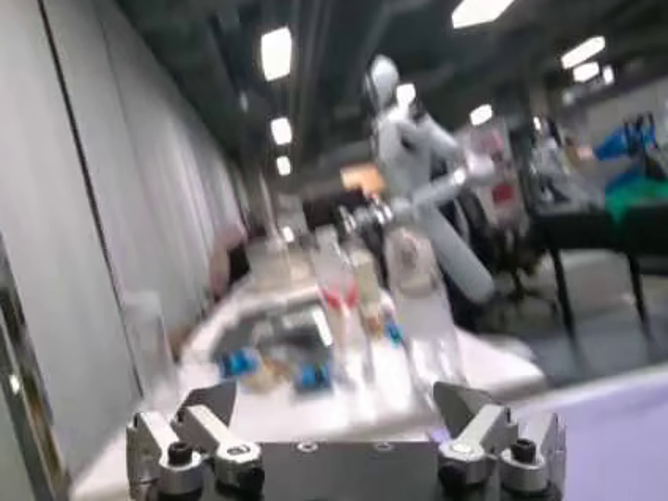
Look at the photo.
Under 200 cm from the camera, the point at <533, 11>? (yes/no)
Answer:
No.
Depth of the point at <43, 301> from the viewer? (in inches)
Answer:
The depth of the point at <43, 301> is 83.4 in.
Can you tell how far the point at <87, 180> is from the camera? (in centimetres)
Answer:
The estimated depth of the point at <87, 180> from the camera is 282.4 cm.
